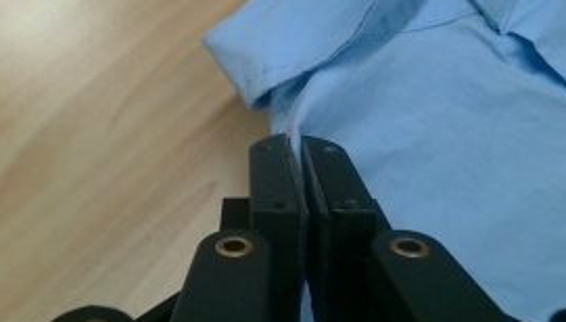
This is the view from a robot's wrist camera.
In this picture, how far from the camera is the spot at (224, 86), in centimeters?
20.3 centimeters
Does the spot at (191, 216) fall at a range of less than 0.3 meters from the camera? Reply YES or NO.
YES
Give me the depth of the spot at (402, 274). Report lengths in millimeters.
64 millimeters
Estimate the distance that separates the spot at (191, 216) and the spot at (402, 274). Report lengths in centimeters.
11.9 centimeters
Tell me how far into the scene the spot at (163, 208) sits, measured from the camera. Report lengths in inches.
6.8 inches
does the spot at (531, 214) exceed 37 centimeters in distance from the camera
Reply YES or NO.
NO
